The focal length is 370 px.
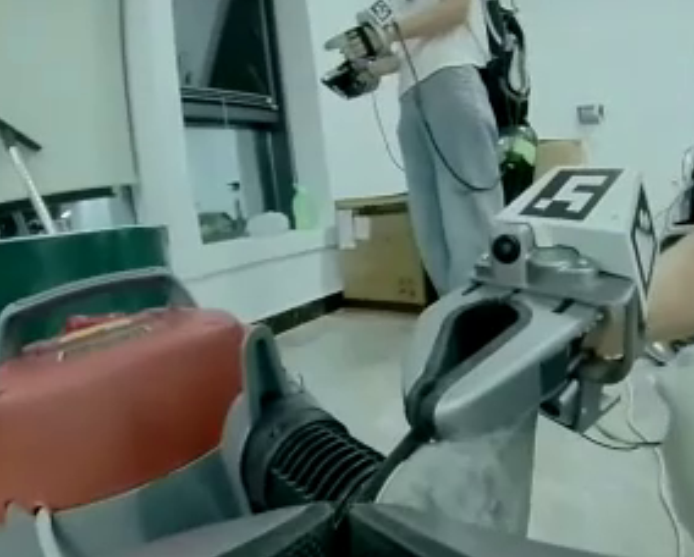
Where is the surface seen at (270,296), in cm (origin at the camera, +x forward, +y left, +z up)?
(156.7, 33.1, -7.6)

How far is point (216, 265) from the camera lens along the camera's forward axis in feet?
4.464

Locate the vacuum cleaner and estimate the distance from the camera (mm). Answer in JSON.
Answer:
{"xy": [94, 414], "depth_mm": 142}

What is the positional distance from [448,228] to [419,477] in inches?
38.97

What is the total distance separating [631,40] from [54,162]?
10.522ft

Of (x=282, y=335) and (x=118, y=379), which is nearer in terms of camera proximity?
(x=118, y=379)

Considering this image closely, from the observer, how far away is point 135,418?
0.152m

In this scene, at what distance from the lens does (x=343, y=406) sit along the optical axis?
92.6 centimetres

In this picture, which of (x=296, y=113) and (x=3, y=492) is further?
(x=296, y=113)

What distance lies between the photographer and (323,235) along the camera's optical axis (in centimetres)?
182.2

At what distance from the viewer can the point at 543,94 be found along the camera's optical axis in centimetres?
234.6

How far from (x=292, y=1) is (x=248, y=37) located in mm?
295

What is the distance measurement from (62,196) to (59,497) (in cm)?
136.1

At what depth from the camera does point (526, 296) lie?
0.664 feet

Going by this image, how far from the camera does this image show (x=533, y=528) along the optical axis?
46.5 centimetres

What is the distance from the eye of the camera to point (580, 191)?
0.202 m

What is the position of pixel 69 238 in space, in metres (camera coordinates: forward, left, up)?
(0.491, 0.425, 0.073)

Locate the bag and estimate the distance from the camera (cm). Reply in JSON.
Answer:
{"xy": [485, 482], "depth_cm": 14.4}

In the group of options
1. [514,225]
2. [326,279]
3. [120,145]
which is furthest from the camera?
[326,279]
